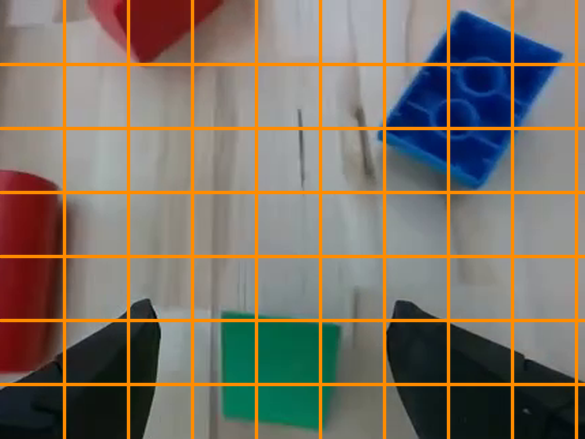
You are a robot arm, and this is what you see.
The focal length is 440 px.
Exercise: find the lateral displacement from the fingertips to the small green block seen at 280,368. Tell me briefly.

It's 0.3 centimetres right.

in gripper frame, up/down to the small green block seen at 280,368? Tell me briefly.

Nudge it 1.4 centimetres down.

